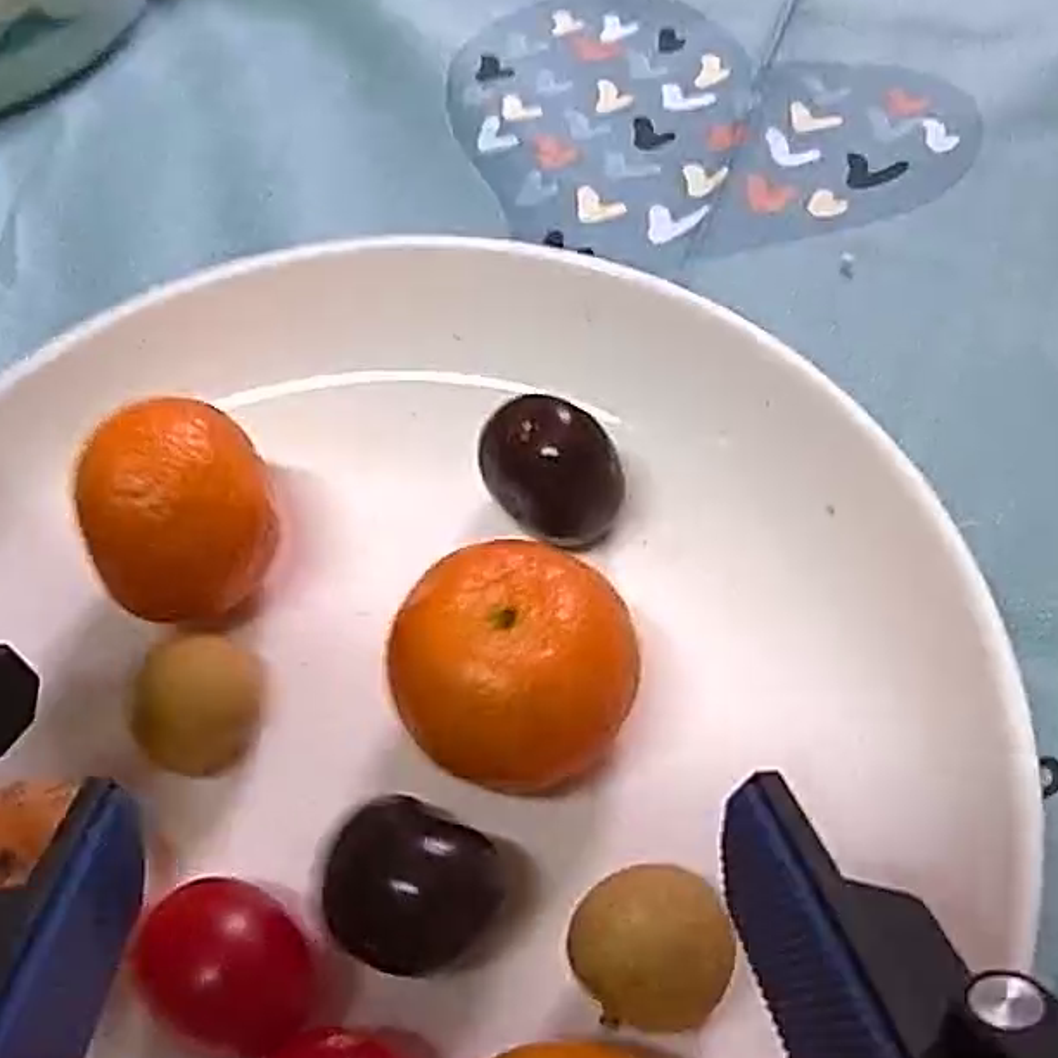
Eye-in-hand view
Edge to edge, the dark plum spans 3.2 cm.
The camera sees the dark plum at a depth of 16.4 cm.
